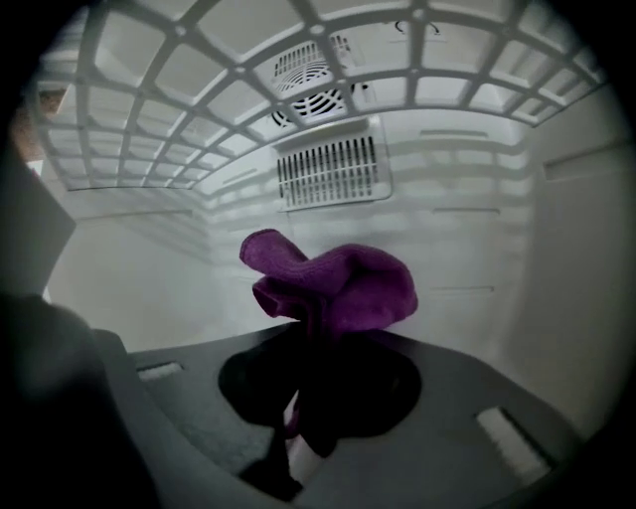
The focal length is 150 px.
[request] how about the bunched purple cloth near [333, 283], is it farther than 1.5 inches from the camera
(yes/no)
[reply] Yes.
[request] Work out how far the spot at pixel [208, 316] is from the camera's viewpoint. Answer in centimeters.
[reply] 17.3 centimeters.
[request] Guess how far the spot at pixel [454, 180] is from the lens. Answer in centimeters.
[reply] 7.9 centimeters.
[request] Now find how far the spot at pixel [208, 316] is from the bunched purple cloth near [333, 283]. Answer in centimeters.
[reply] 20.3 centimeters.
